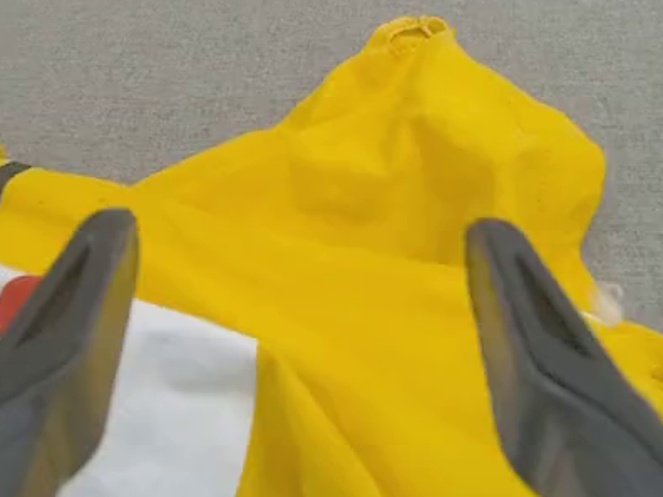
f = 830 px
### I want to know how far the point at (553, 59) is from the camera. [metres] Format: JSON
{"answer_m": 0.300}

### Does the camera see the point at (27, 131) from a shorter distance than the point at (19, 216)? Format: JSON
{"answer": false}

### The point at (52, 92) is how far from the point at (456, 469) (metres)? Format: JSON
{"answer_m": 0.228}

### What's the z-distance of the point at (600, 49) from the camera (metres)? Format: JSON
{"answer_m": 0.302}

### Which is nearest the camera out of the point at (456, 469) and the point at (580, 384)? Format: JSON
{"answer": "point at (580, 384)"}

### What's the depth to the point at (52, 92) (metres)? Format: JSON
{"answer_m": 0.321}

